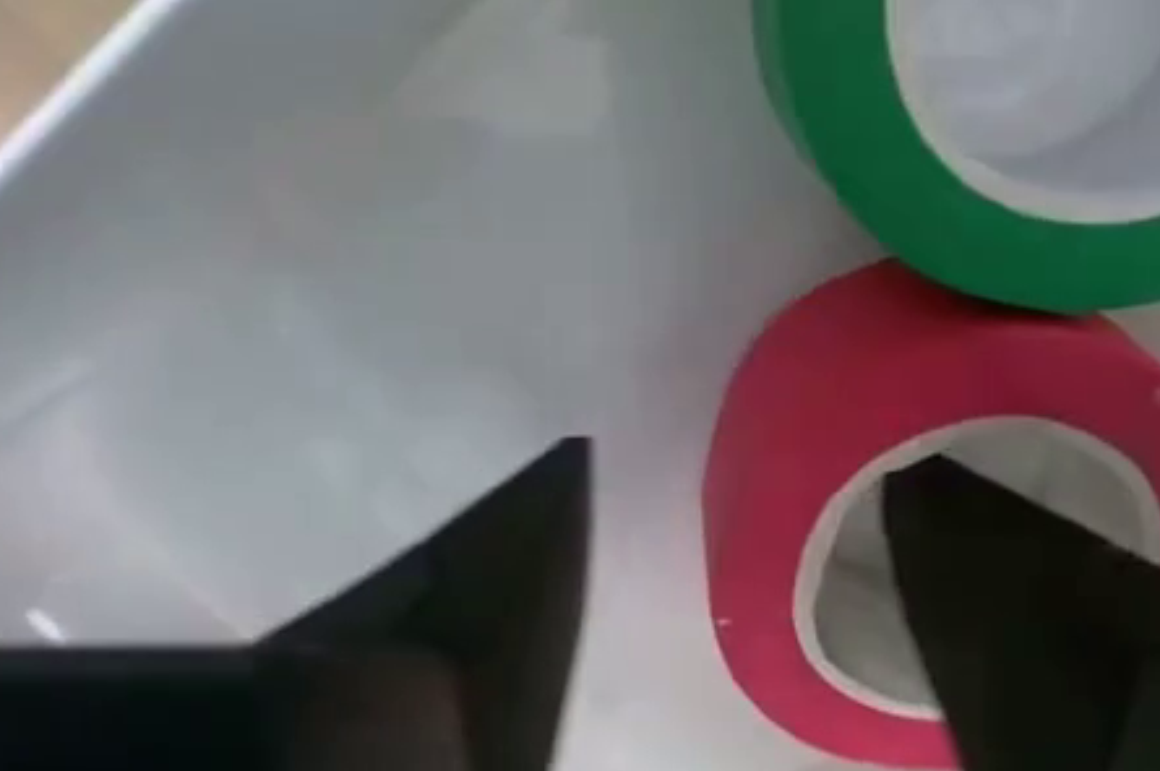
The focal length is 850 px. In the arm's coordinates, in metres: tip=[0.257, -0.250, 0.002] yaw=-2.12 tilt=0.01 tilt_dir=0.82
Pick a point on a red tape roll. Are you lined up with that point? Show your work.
Red tape roll: pixel (892, 371)
Spot straight below the gripper: (747, 476)
Gap right in the image ≈ 0.013 m
Gap up in the image ≈ 0.022 m
Image right, in the arm's axes = (cos(yaw), sin(yaw)) = (cos(-2.12), sin(-2.12)) = (-0.522, -0.853)
Image up, in the arm's axes = (-sin(yaw), cos(yaw)) = (0.853, -0.522)
Move = gap right × image right + gap up × image up = 0.013 × (-0.522, -0.853) + 0.022 × (0.853, -0.522) = (0.012, -0.023) m
Goal = tip + move = (0.257, -0.250) + (0.012, -0.023) = (0.269, -0.273) m
Distance to move = √(0.012² + (-0.023)²) = 0.026 m
Lined up (within 0.02 m)? 0.026 ≥ 0.02, so no
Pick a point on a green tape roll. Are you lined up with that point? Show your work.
Green tape roll: pixel (1101, 194)
Spot straight below the gripper: (747, 476)
Gap right in the image ≈ 0.031 m
Gap up in the image ≈ 0.039 m
Image right, in the arm's axes = (cos(yaw), sin(yaw)) = (cos(-2.12), sin(-2.12)) = (-0.522, -0.853)
Image up, in the arm's axes = (-sin(yaw), cos(yaw)) = (0.853, -0.522)
Move = gap right × image right + gap up × image up = 0.031 × (-0.522, -0.853) + 0.039 × (0.853, -0.522) = (0.017, -0.047) m
Goal = tip + move = (0.257, -0.250) + (0.017, -0.047) = (0.274, -0.297) m
Distance to move = √(0.017² + (-0.047)²) = 0.050 m
Lined up (within 0.02 m)? 0.050 ≥ 0.02, so no
